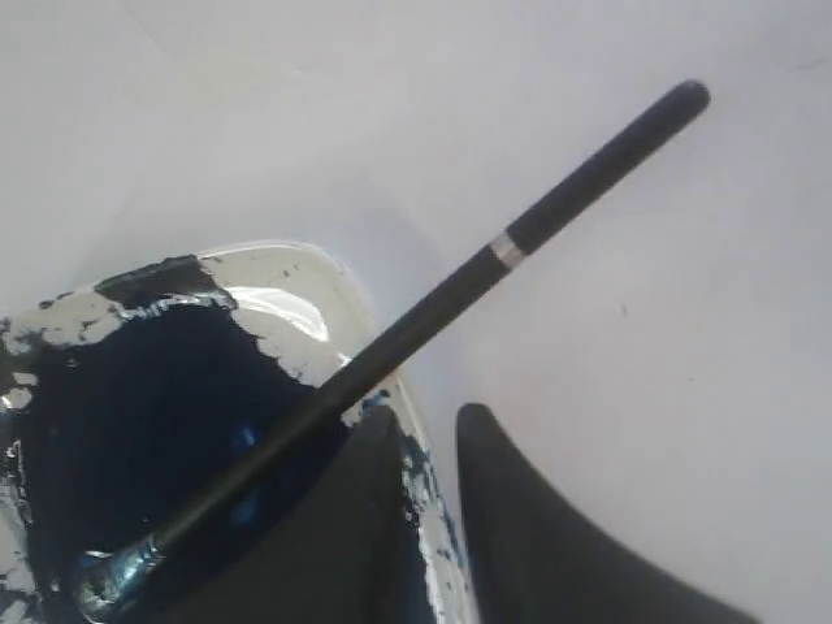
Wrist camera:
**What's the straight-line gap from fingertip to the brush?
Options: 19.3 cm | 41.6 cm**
19.3 cm

